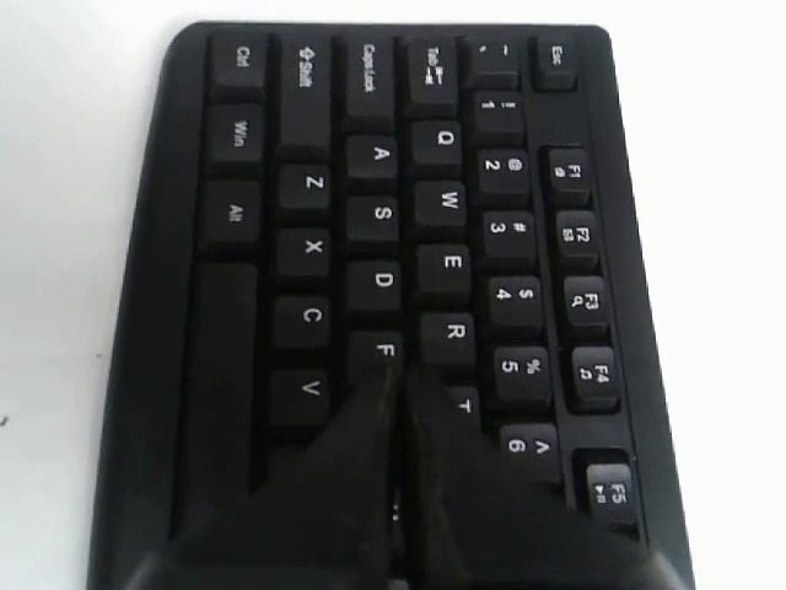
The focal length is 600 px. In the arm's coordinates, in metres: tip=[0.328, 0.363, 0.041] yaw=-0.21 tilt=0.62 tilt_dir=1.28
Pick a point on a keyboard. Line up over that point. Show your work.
Keyboard: at (402, 196)
Going straight down, the gripper lands at: (388, 438)
Error right in the picture ≈ 0.003 m
Error up in the picture ≈ 0.065 m
Picture right, in the arm's axes = (cos(yaw), sin(yaw)) = (cos(-0.21), sin(-0.21)) = (0.978, -0.208)
Picture up, in the arm's axes = (-sin(yaw), cos(yaw)) = (0.208, 0.978)
Move = error right × picture right + error up × picture up = 0.003 × (0.978, -0.208) + 0.065 × (0.208, 0.978) = (0.016, 0.063) m
Target = tip + move = (0.328, 0.363) + (0.016, 0.063) = (0.344, 0.426) m
Distance to move = √(0.016² + 0.063²) = 0.065 m
Already lined up (within 0.02 m)? 0.065 ≥ 0.02, so no
